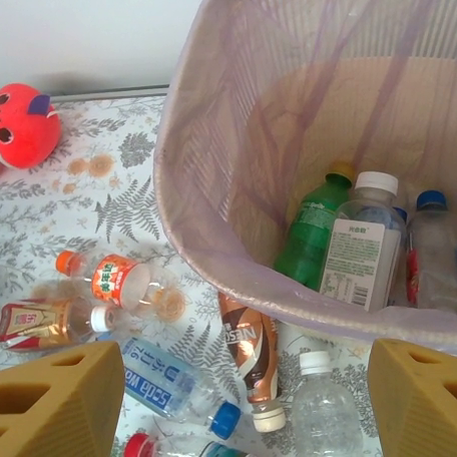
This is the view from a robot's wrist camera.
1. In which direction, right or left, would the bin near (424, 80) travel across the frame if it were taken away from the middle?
right
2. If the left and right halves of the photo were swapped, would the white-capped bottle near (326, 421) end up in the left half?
yes
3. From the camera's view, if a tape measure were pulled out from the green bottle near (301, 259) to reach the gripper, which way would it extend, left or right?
left
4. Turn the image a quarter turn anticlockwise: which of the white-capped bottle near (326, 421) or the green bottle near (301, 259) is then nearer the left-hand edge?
the green bottle
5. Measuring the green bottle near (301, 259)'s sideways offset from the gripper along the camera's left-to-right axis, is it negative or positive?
positive
